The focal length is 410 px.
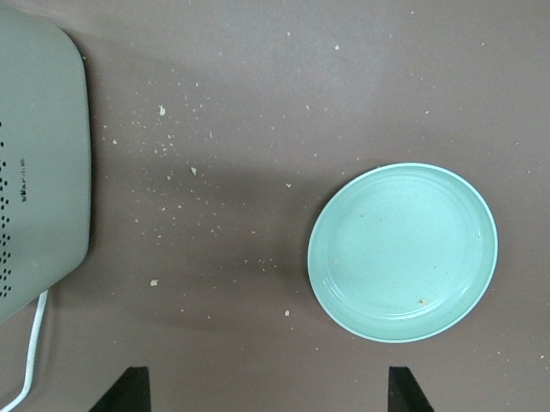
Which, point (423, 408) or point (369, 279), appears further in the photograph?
point (369, 279)

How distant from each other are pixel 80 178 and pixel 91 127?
0.192ft

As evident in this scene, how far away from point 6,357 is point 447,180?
0.53 m

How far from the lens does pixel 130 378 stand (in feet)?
0.46

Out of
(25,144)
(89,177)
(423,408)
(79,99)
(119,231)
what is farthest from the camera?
(119,231)

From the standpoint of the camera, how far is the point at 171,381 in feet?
1.57

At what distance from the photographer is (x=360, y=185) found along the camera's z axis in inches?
16.09

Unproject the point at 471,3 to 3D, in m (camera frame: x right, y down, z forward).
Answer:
(0.186, -0.191, 0.378)

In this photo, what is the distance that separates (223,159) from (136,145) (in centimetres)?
8.9

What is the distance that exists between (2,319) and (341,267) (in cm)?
30.4

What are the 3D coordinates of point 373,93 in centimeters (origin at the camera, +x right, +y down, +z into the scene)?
(9.7, -11.1, 39.9)

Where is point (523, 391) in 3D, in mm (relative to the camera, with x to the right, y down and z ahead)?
(307, 230, 472)

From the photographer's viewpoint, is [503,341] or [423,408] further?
[503,341]

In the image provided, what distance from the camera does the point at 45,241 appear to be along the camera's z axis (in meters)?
0.34

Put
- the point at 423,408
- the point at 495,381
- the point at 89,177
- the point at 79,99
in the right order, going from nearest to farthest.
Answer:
the point at 423,408, the point at 79,99, the point at 89,177, the point at 495,381

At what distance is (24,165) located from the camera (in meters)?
0.30

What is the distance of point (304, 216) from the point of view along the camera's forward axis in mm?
429

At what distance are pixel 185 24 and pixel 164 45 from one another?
0.091 feet

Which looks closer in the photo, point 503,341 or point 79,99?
point 79,99

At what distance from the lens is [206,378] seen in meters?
0.48

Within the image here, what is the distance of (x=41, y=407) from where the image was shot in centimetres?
49.2

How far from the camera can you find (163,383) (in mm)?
480

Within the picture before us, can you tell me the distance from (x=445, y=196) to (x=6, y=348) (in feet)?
1.71
